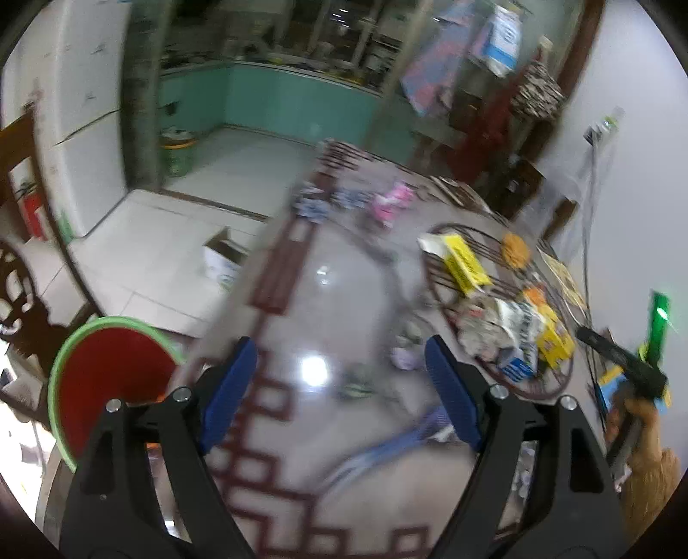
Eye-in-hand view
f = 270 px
* **pixel of the cardboard box:** <224, 258>
